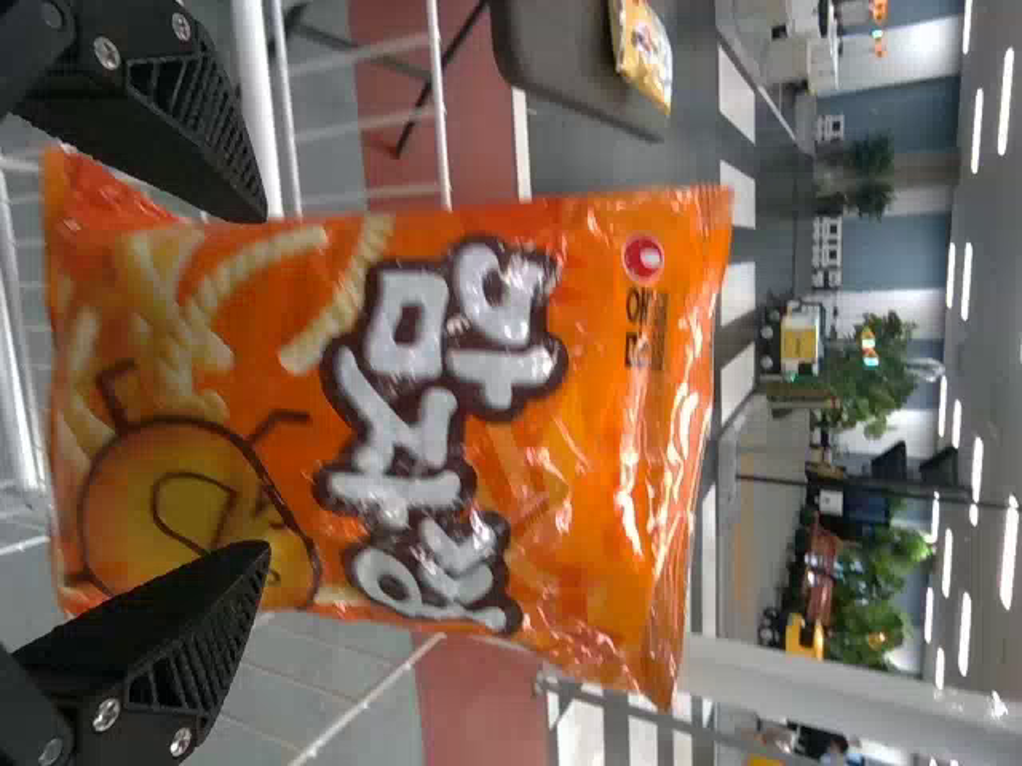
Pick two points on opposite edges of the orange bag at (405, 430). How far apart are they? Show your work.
Real span ≈ 21.1 cm
Opposite edges: (50, 410), (702, 448)
Span in pixels = √((702 − 50)² + (448 − 410)²) = 653 px
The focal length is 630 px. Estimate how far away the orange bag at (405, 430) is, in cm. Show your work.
Depth = focal length × real span / span in pixels = 630 × 21.1 / 653 = 20.4 cm
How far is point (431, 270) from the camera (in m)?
0.192
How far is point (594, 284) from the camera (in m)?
0.195
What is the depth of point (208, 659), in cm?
12.6
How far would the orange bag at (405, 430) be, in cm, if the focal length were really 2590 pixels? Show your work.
Depth = focal length × real span / span in pixels = 2590 × 21.1 / 653 = 83.7 cm
